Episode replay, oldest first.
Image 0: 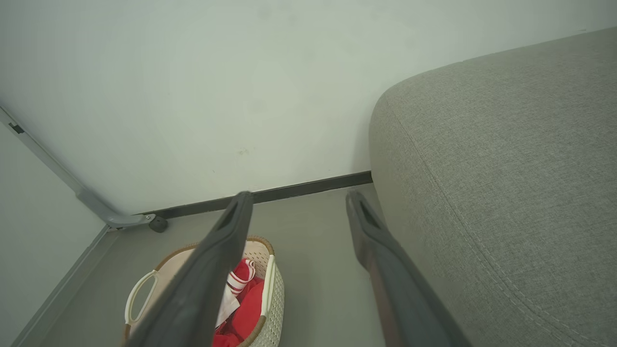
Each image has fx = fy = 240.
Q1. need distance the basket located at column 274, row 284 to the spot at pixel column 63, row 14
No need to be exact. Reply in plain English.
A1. The basket located at column 274, row 284 and the spot at pixel column 63, row 14 sit about 73 cm from each other.

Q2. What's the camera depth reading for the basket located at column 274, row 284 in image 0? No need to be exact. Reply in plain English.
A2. The range from the camera to the basket located at column 274, row 284 in image 0 is 45 cm.

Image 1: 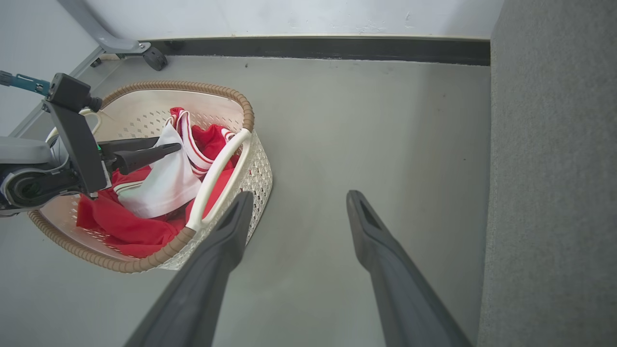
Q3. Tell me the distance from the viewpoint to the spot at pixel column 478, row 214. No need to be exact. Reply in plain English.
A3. From the viewpoint of this photo, the spot at pixel column 478, row 214 is 29 cm away.

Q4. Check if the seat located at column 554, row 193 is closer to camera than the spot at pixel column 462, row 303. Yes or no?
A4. Yes.

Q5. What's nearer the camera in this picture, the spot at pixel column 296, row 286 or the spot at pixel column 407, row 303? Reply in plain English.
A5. Of the spot at pixel column 407, row 303 and the spot at pixel column 296, row 286, the one nearer the lens is the spot at pixel column 407, row 303.

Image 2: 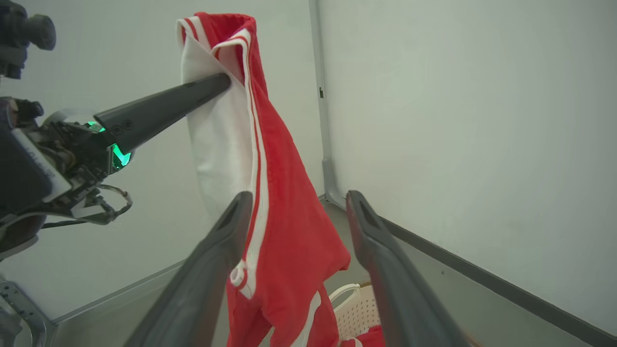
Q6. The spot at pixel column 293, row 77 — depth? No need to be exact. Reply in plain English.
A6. Seen from the camera, the spot at pixel column 293, row 77 lies at a depth of 76 cm.

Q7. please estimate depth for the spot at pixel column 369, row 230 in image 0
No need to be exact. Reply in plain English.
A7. The depth of the spot at pixel column 369, row 230 in image 0 is 9 cm.

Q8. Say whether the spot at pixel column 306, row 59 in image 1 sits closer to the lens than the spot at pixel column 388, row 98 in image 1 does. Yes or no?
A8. No.

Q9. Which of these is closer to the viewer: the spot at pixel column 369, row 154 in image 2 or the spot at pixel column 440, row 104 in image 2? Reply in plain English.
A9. In the depth comparison of the spot at pixel column 369, row 154 in image 2 and the spot at pixel column 440, row 104 in image 2, the closer one is the spot at pixel column 440, row 104 in image 2.

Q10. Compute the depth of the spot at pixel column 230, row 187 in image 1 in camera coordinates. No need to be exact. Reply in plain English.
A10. In camera coordinates, the spot at pixel column 230, row 187 in image 1 has a depth of 25 cm.

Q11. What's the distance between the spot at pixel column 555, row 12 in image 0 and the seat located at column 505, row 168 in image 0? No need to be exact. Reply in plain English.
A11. Going straight from the spot at pixel column 555, row 12 in image 0 to the seat located at column 505, row 168 in image 0 covers 47 cm.

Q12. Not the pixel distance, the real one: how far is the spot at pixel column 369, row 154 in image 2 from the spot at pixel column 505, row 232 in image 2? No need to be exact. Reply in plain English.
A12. Between the spot at pixel column 369, row 154 in image 2 and the spot at pixel column 505, row 232 in image 2, the distance is 43 cm.

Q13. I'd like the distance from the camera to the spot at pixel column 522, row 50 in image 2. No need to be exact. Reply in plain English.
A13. The range from the camera to the spot at pixel column 522, row 50 in image 2 is 39 cm.

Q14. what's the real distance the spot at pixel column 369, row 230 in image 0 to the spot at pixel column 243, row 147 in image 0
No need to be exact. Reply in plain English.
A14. The estimated distance from the spot at pixel column 243, row 147 in image 0 to the spot at pixel column 369, row 230 in image 0 is 64 cm.

